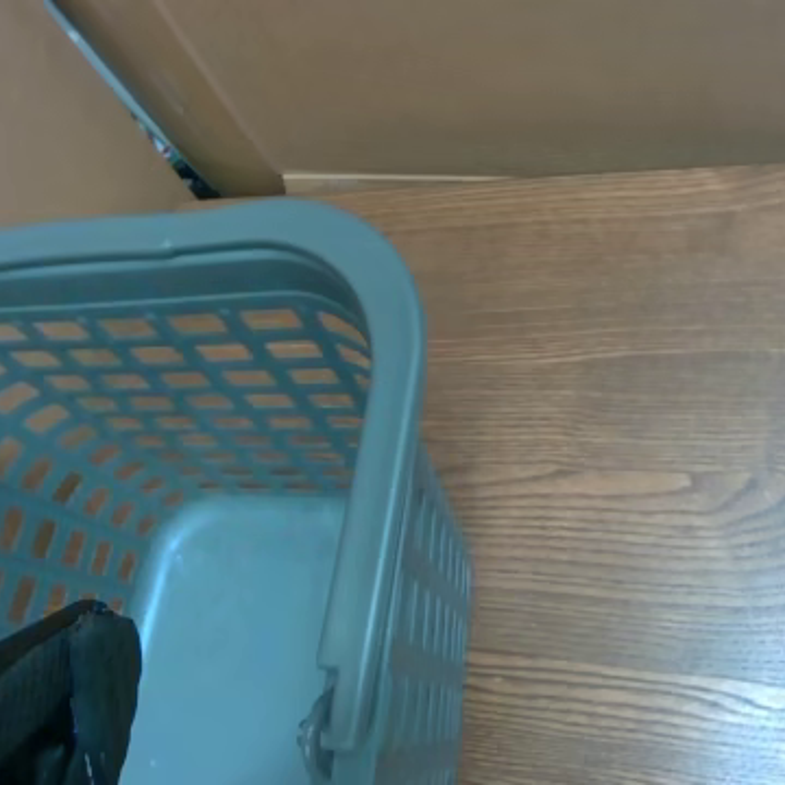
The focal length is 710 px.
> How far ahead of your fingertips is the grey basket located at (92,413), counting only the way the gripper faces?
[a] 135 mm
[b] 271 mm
[b] 271 mm
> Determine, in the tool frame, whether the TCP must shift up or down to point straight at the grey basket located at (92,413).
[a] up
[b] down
[b] down
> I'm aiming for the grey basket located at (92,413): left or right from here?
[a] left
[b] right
[a] left
